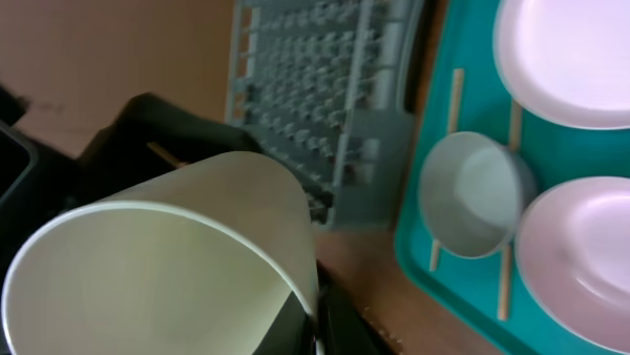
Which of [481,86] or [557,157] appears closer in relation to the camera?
[557,157]

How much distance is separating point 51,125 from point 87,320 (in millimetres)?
807

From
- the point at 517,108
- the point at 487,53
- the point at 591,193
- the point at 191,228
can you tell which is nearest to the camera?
the point at 191,228

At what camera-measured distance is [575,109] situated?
0.277 metres

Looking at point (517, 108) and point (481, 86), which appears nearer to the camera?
point (517, 108)

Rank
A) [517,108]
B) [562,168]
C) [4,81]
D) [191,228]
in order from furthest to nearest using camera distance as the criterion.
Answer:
[4,81] > [517,108] > [562,168] > [191,228]

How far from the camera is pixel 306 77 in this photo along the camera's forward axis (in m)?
0.616

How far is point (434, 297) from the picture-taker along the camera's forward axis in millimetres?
394

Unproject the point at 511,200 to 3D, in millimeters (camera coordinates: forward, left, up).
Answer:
(330, -192, -22)

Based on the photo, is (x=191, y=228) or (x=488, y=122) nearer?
(x=191, y=228)

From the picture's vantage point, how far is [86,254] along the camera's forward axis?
0.095 m

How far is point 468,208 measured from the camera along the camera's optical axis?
373 millimetres

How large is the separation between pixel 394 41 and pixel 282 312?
38.8 centimetres

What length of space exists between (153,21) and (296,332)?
2.797 ft

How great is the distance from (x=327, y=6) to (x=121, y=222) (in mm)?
542

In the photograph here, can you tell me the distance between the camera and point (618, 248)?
25.2 centimetres

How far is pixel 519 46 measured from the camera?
31.5 centimetres

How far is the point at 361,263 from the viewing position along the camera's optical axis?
54.1 cm

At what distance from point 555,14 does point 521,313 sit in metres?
0.277

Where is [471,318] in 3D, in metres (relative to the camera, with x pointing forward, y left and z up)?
(0.360, -0.168, -0.151)

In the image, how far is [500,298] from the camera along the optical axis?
342 mm

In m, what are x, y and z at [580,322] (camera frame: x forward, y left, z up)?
(0.249, -0.196, -0.108)

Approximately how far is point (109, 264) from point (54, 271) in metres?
0.018
